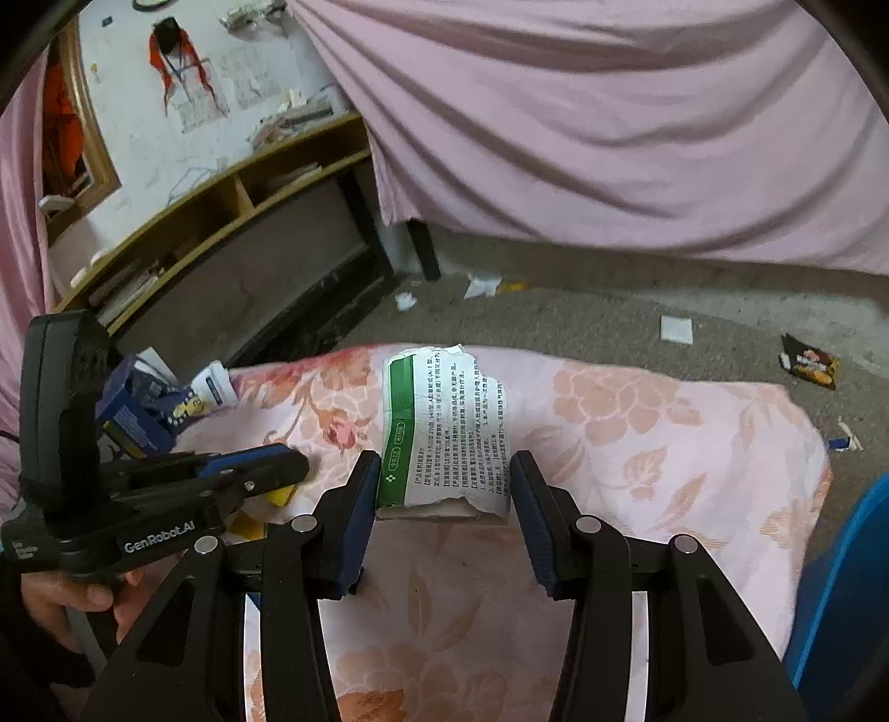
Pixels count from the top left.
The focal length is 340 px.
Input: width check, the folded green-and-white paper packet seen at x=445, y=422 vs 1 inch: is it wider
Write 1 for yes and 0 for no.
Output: 1
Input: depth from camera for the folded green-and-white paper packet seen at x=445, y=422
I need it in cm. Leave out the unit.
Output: 12.8
